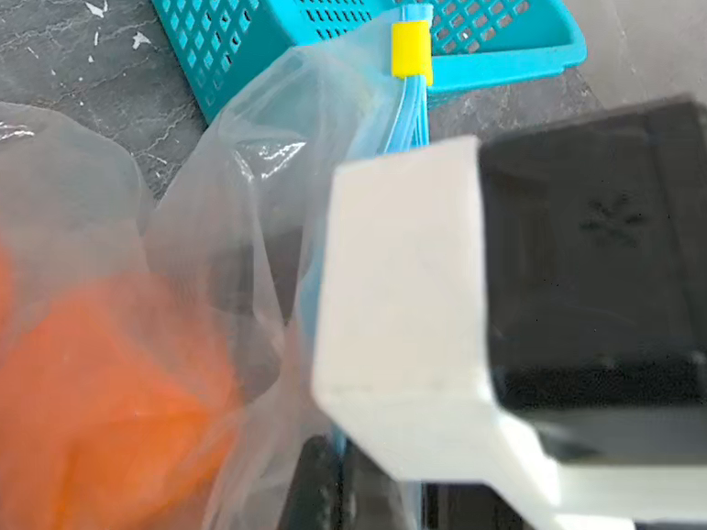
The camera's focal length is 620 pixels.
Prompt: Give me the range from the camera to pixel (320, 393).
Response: Around 2.4 in.

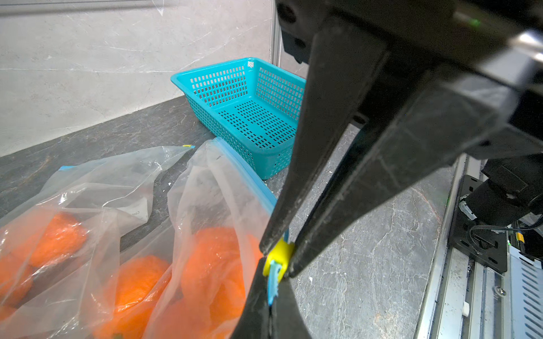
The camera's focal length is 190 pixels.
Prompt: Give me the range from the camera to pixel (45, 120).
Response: Around 16.9 in.

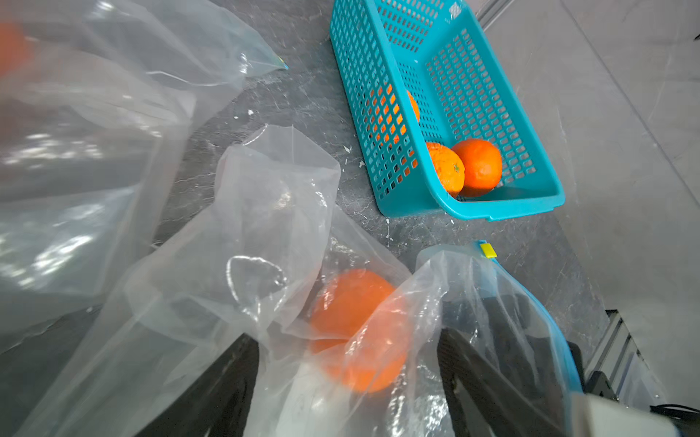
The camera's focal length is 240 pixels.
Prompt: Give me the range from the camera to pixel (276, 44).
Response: Around 11.8 in.

